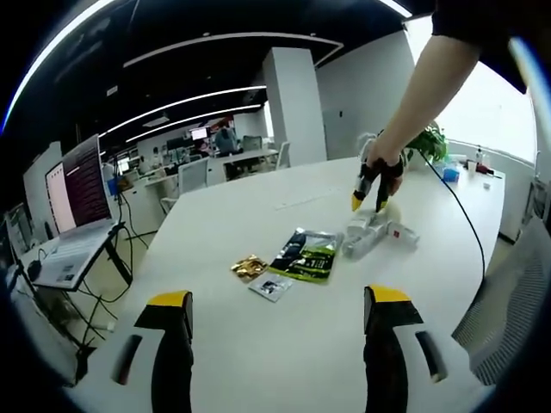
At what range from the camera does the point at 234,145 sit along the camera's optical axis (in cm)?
408.3

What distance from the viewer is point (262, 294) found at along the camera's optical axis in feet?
0.926

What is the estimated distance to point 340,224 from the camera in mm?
453

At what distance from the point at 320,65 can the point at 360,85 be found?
1.421 metres

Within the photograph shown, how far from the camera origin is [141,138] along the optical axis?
4.458 meters

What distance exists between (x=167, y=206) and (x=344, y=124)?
133.10 inches

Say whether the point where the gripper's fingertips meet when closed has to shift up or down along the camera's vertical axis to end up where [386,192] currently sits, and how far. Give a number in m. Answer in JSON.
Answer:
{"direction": "up", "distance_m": 0.084}

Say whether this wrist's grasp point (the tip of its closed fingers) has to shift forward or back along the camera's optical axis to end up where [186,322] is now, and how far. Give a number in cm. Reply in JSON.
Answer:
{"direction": "back", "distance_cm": 5.3}

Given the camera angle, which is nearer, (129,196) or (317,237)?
(317,237)

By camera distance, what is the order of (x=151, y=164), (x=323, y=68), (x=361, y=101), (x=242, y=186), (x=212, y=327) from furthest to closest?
(x=151, y=164) > (x=323, y=68) > (x=361, y=101) > (x=242, y=186) > (x=212, y=327)

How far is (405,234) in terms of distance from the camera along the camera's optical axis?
12.66 inches

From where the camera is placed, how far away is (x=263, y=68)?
9.189 ft

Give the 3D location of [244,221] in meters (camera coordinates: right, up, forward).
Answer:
(-0.105, -0.046, 0.556)

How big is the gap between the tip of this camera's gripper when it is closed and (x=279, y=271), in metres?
0.216

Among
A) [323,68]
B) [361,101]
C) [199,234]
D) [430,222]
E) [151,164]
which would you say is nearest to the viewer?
[430,222]

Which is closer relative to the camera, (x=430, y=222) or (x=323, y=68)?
(x=430, y=222)

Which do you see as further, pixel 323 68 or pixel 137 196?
pixel 323 68

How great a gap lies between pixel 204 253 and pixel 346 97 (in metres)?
3.657

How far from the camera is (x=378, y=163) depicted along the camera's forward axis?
32.8cm

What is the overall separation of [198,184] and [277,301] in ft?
5.779

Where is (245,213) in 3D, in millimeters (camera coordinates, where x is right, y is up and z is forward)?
(-112, -24, 609)

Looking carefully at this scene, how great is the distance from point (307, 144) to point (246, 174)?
1.271 metres

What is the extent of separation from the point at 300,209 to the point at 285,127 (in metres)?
2.557

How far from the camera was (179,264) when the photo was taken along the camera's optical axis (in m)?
0.385

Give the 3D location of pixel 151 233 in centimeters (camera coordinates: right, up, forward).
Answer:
(-188.2, -39.9, 221.1)

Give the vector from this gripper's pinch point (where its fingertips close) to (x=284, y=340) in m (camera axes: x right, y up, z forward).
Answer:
(0.010, -0.130, 0.074)

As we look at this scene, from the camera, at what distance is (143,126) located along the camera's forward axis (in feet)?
13.984
